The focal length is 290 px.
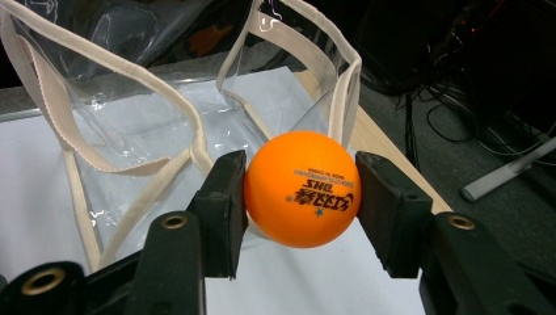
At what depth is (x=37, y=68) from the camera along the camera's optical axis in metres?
0.201

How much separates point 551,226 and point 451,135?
0.554 metres

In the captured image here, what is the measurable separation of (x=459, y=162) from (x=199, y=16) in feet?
4.732

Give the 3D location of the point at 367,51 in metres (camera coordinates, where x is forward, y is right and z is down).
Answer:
(1.560, 0.496, -0.577)

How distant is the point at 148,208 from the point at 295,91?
1.169ft

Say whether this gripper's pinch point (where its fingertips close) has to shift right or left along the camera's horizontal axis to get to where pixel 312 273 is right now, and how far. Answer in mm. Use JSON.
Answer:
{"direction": "right", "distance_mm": 30}

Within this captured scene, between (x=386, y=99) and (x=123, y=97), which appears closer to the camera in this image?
(x=123, y=97)

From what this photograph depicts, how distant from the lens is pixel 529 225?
3.994 ft

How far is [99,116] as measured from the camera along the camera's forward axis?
38.3cm

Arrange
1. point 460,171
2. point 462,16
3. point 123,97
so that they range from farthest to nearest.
point 462,16, point 460,171, point 123,97

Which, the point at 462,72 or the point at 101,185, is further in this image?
the point at 462,72

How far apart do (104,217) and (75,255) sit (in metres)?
0.043

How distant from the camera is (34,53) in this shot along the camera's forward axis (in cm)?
20.0

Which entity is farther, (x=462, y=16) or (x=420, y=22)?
(x=462, y=16)

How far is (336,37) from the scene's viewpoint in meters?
0.259

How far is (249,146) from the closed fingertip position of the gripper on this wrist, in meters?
0.294

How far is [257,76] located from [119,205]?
0.297 m

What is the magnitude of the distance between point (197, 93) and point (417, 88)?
1.520m

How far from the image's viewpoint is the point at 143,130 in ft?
1.253

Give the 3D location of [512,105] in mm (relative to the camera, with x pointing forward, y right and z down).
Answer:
(1235, 1025, -224)

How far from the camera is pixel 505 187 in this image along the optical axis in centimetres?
132.0

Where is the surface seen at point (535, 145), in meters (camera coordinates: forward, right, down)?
(1.424, 1.299, -0.060)

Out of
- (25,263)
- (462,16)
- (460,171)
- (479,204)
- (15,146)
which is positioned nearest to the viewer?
(25,263)

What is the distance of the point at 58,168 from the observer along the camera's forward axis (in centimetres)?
33.1

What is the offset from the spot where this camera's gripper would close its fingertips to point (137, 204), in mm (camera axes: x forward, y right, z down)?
(72, -100, 24)

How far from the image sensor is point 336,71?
0.265m

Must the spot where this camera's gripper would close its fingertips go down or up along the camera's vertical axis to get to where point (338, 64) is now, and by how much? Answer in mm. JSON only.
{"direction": "up", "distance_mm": 88}
